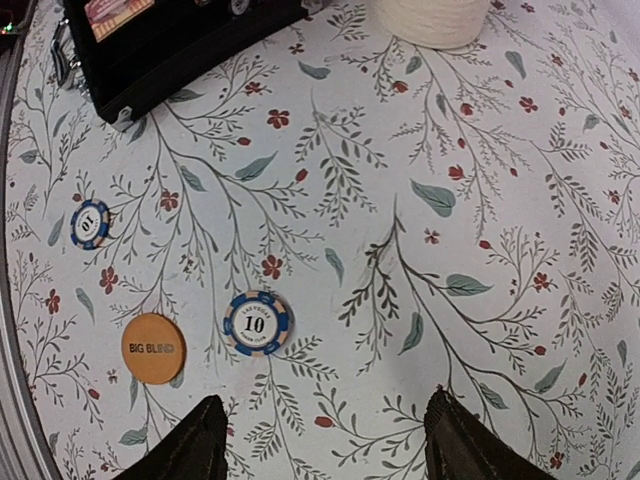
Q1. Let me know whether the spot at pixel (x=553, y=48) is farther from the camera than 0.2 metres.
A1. Yes.

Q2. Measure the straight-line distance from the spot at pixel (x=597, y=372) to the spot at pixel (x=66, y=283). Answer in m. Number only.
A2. 0.411

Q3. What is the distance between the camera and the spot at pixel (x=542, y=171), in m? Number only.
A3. 0.217

